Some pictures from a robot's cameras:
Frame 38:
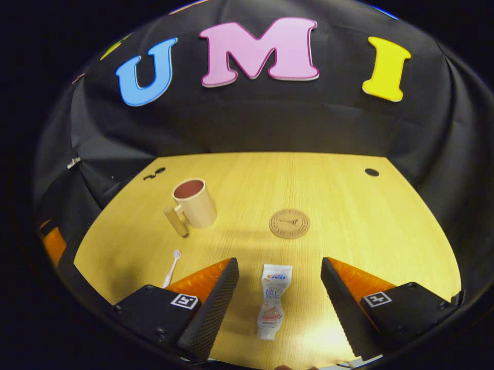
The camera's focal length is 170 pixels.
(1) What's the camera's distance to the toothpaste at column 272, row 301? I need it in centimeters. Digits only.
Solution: 19.7
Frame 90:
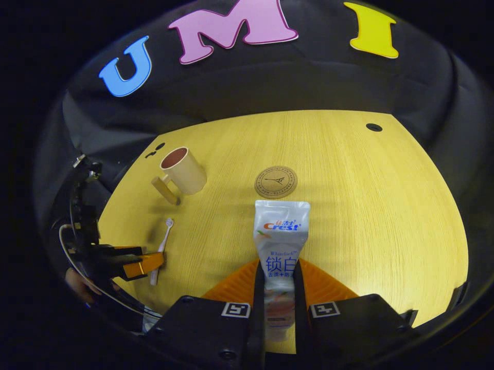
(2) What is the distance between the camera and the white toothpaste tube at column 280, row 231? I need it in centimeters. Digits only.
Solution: 9.7
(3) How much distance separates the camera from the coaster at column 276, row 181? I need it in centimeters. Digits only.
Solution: 35.6
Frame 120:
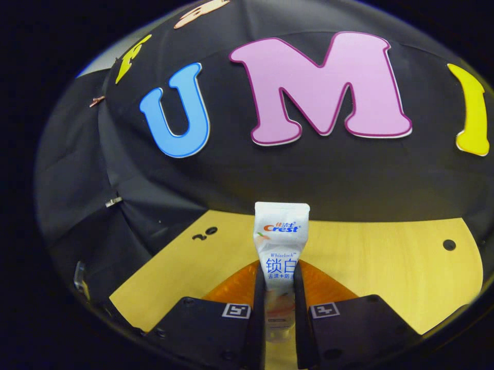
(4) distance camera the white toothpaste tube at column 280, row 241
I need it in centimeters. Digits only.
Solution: 11.1
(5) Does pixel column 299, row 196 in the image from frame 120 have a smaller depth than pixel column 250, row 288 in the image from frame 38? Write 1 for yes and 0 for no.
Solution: 0
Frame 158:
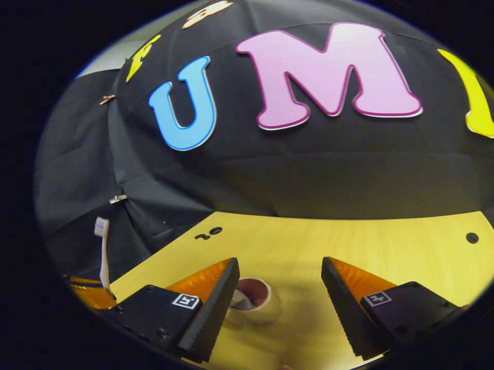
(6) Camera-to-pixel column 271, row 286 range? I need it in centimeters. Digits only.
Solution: 29.4
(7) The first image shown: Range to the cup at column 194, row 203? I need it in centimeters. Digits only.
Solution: 32.9
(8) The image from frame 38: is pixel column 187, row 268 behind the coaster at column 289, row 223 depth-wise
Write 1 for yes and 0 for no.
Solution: 0
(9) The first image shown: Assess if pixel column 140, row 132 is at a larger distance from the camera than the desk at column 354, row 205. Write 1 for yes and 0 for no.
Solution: 1
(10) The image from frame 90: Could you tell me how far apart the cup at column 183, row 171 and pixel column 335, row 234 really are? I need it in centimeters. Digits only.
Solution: 33.4
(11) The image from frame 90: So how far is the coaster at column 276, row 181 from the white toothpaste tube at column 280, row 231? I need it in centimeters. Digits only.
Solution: 26.6
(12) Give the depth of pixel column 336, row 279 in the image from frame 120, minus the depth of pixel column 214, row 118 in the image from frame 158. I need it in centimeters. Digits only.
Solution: -11.3
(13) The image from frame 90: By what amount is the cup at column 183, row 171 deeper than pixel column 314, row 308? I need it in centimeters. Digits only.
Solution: 29.4
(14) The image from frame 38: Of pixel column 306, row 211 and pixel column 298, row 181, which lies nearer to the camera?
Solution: pixel column 306, row 211
